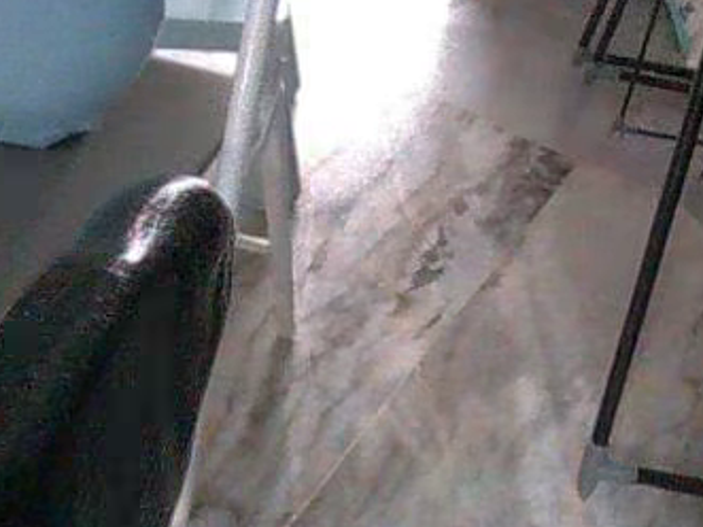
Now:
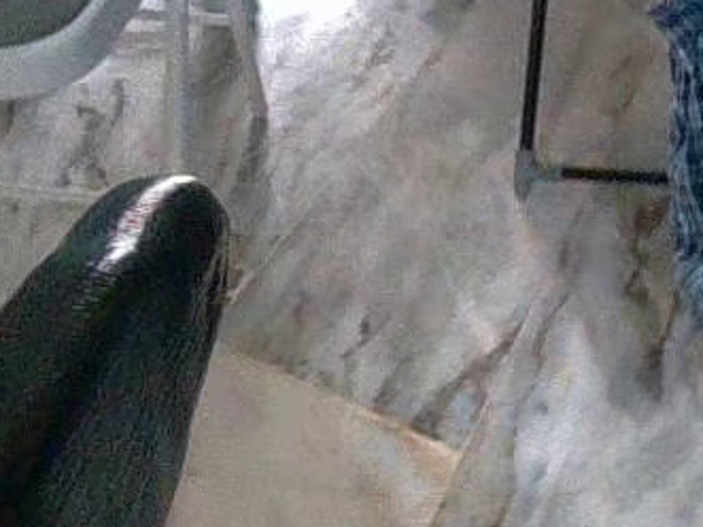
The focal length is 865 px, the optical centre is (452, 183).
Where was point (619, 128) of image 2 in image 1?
[699, 406]
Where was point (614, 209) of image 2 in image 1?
[693, 523]
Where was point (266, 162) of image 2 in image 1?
[285, 403]
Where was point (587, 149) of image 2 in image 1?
[661, 431]
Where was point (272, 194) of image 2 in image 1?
[288, 451]
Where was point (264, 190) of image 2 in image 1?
[278, 443]
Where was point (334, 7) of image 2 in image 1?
[384, 198]
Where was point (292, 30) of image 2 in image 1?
[333, 221]
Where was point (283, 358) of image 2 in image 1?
out of view
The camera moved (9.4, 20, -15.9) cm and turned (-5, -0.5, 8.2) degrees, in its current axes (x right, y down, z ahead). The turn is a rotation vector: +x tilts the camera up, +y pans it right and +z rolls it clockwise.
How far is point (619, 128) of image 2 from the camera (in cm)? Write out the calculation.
In image 1: (699, 406)
Lens distortion: small
Without the rotation = (699, 406) rotated by (5, 0.5, -8.2) degrees = (727, 291)
Parallax in y = 291 − 128 = 163 px
Pixels from centre = 291 − 183 = 108 px
Depth = (focal length × move down − pixels from centre × move ahead) / parallax = (865 × 20 − 108 × (-15.9)) / 163 = (17300 − (-1717.2)) / 163 = 19017.2 / 163 = 116.7 cm
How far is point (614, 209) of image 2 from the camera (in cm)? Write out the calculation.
In image 1: (693, 523)
Lens distortion: small
Without the rotation = (693, 523) rotated by (5, 0.5, -8.2) degrees = (734, 403)
Parallax in y = 403 − 209 = 194 px
Pixels from centre = 403 − 183 = 220 px
Depth = (focal length × move down − pixels from centre × move ahead) / parallax = (865 × 20 − 220 × (-15.9)) / 194 = (17300 − (-3498)) / 194 = 20798 / 194 = 107.2 cm
